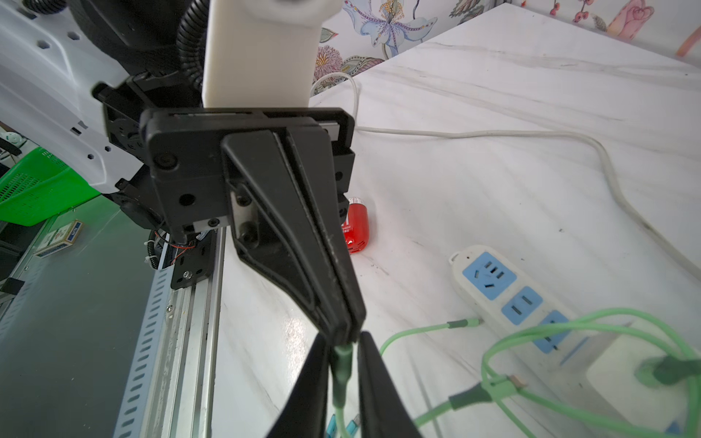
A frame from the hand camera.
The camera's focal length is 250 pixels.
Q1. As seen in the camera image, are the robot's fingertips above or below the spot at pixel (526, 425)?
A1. above

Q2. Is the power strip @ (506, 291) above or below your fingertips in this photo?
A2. above

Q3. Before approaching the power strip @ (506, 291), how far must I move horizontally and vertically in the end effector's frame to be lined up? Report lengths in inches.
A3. 5.8 in to the right, then 2.8 in down

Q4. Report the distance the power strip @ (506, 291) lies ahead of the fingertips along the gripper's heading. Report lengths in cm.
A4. 10.5 cm

